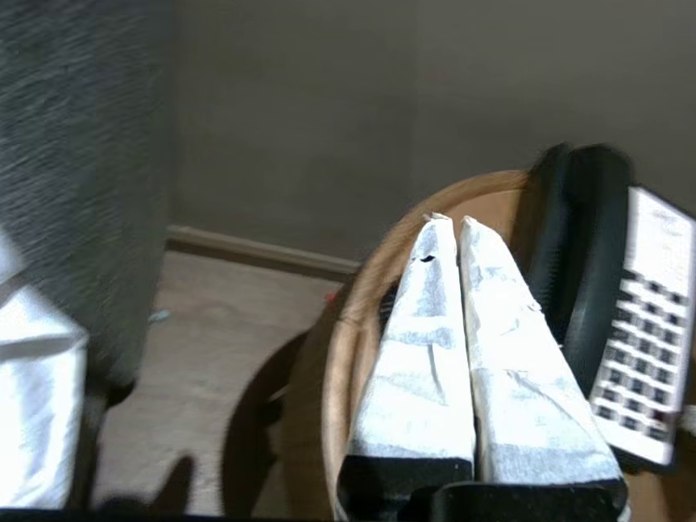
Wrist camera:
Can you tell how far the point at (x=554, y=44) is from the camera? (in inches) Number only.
16.2
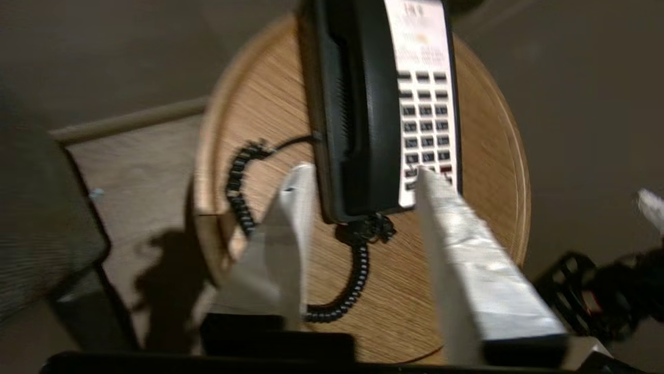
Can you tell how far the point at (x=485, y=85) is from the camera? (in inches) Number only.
16.8
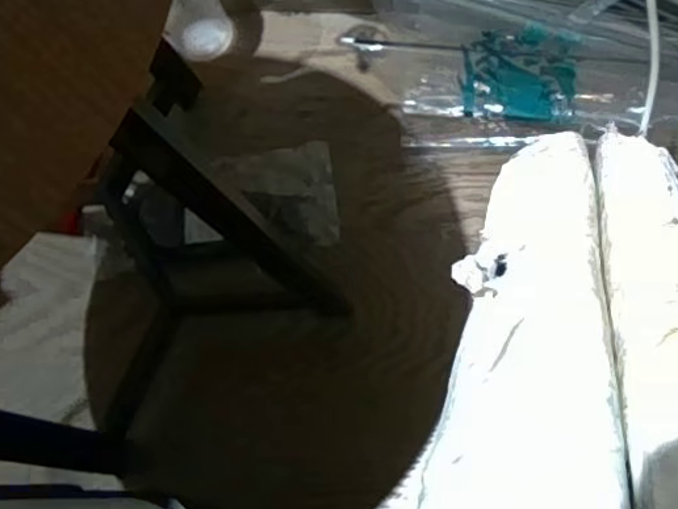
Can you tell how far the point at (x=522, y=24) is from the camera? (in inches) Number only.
26.0
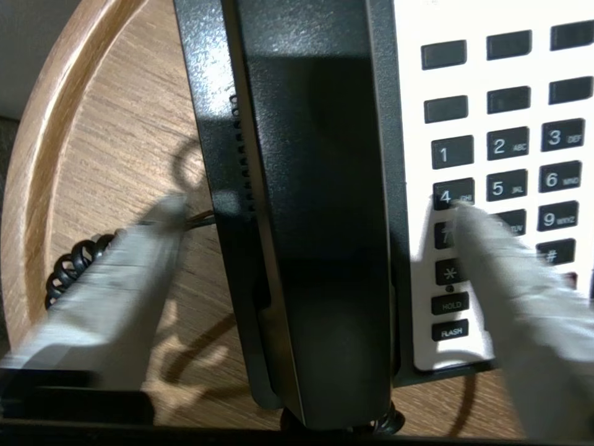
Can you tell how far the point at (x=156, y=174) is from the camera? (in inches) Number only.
6.7
